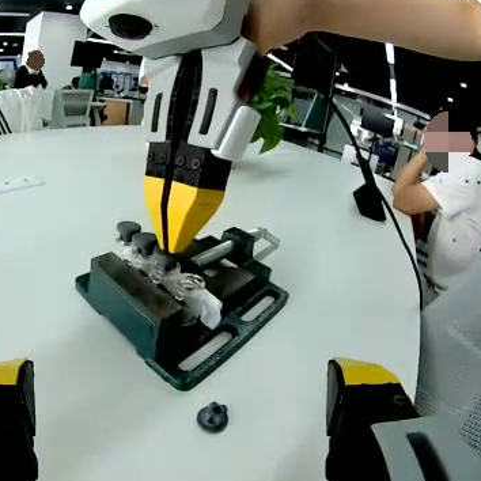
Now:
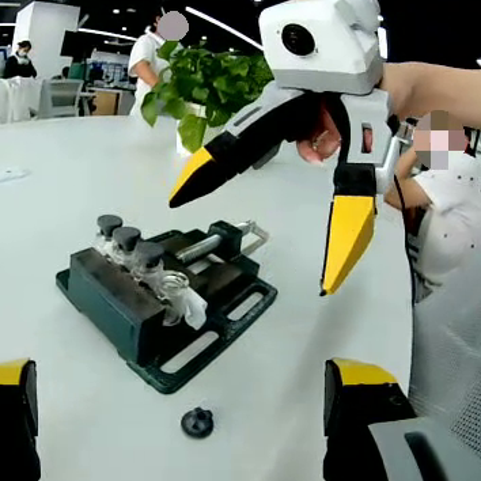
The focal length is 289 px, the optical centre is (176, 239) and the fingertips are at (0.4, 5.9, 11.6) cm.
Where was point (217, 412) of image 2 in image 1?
[231, 408]
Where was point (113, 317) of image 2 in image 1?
[132, 317]
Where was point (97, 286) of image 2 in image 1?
[117, 288]
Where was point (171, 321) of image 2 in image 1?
[188, 321]
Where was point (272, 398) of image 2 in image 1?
[284, 396]
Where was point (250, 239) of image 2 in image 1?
[262, 245]
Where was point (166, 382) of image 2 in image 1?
[182, 379]
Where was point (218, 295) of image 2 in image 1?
[232, 297]
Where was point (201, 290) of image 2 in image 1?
[217, 291]
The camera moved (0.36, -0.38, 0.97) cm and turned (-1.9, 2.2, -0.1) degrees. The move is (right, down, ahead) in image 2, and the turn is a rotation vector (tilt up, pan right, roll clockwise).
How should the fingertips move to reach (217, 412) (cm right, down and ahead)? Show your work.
Match in image 1: (231, 408)
Lens distortion: noticeable, but triangulation still works here
With the camera's turn undone = (231, 408) rotated by (1.9, -2.2, 0.1) degrees = (218, 394)
Parallax in y = 394 - 412 = -18 px
Pixels from centre = 394 - 239 = 155 px
Depth = (focal length × move down - pixels from centre × move ahead) / parallax = (289 × (-0.38) - 155 × 0.97) / (-18) = (-109.82 - 150.35) / (-18) = -260.17 / (-18) = 14.5 cm
Right of the camera ≈ 2.3 cm
Down from the camera ≈ 10.1 cm
Offset = (right, down, depth) - fingertips = (2.3, 10.1, 14.5) - (0.4, 5.9, 11.6) = (1.9, 4.2, 2.9) cm
Would the fingertips close on that exact spot? no
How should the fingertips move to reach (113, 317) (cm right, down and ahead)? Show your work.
Match in image 1: (132, 317)
Lens distortion: small
With the camera's turn undone = (132, 317) rotated by (1.9, -2.2, 0.1) degrees = (121, 307)
Parallax in y = 307 - 317 = -10 px
Pixels from centre = 307 - 239 = 68 px
Depth = (focal length × move down - pixels from centre × move ahead) / parallax = (289 × (-0.38) - 68 × 0.97) / (-10) = (-109.82 - 65.96) / (-10) = -175.78 / (-10) = 17.6 cm
Right of the camera ≈ -4.0 cm
Down from the camera ≈ 4.9 cm
Offset = (right, down, depth) - fingertips = (-4.0, 4.9, 17.6) - (0.4, 5.9, 11.6) = (-4.4, -1.0, 6.0) cm
Would the fingertips close on that exact spot? no
